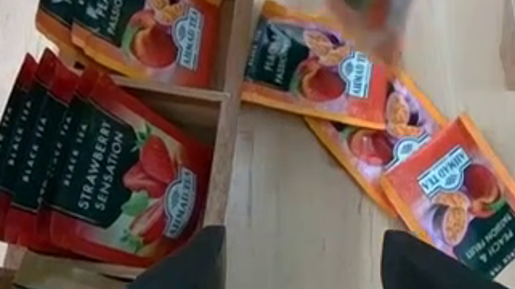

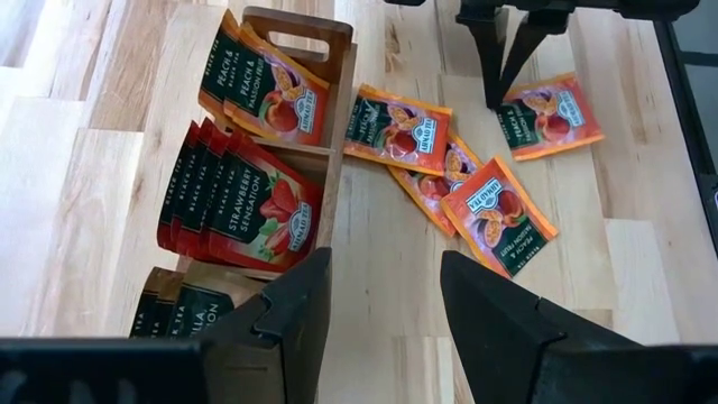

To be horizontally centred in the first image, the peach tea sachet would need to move left.
